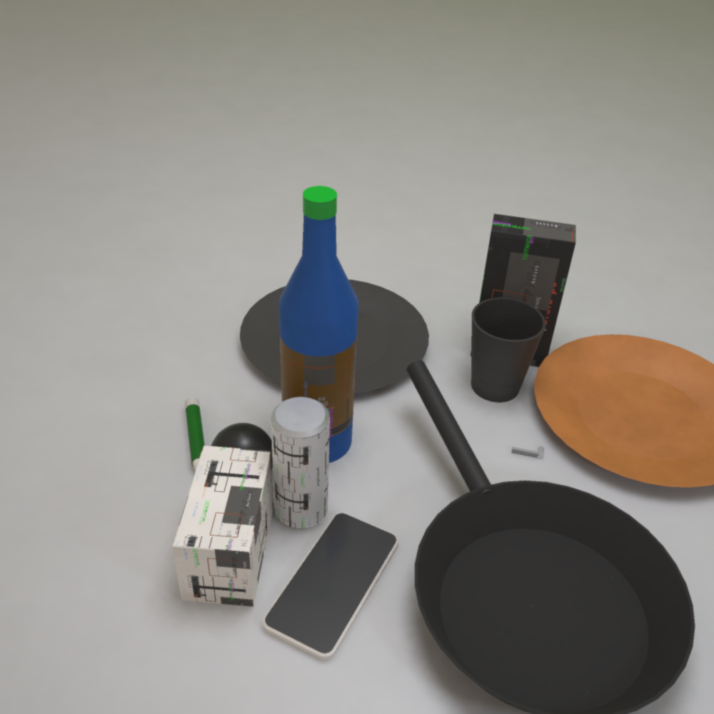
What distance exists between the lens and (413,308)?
1.05m

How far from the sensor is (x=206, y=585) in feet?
2.30

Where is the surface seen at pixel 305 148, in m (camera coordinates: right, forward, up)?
(-0.094, 1.447, 0.378)

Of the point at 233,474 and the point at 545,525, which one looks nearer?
the point at 233,474

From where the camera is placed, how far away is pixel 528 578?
746 millimetres

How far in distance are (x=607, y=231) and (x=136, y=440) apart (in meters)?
0.80

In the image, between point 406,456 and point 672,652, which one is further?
point 406,456

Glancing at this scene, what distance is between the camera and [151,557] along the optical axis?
753mm

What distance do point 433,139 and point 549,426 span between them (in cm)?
76.8

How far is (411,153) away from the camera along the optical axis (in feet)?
4.75

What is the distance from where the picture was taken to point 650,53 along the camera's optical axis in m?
1.93

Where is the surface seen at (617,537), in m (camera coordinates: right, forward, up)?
(0.248, 0.761, -0.173)

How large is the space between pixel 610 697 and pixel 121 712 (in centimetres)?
39.8

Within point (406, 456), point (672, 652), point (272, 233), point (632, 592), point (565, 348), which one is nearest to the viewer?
point (672, 652)

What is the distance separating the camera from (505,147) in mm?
1485

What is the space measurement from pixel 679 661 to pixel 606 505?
0.16 meters

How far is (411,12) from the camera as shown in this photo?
2108mm
